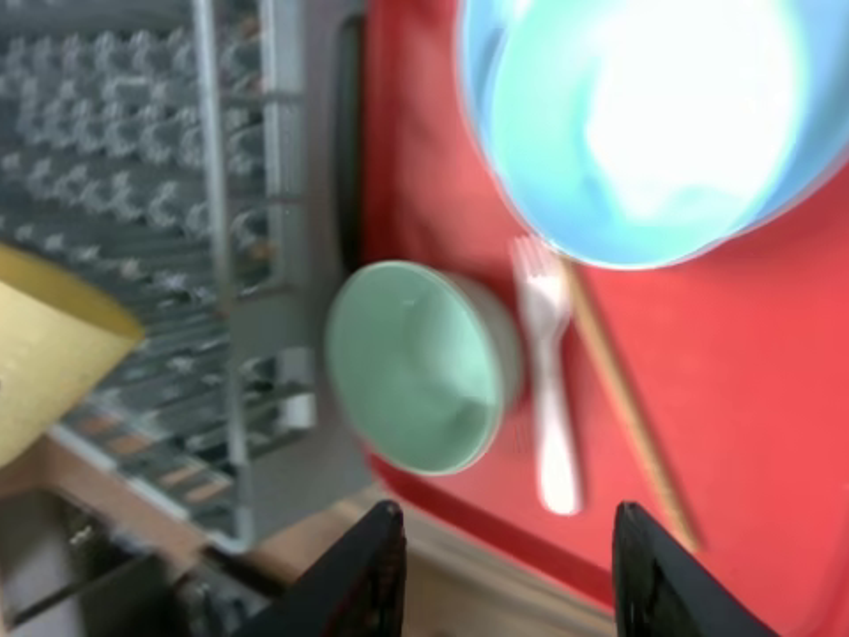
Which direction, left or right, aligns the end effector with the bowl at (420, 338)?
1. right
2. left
2.
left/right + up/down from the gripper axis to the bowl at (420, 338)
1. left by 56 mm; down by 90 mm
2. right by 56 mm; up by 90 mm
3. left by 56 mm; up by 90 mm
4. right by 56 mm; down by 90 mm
1.
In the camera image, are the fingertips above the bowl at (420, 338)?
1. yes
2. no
2.
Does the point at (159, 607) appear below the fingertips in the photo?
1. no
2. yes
2.
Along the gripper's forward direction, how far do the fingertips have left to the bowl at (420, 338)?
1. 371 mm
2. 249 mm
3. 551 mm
2.
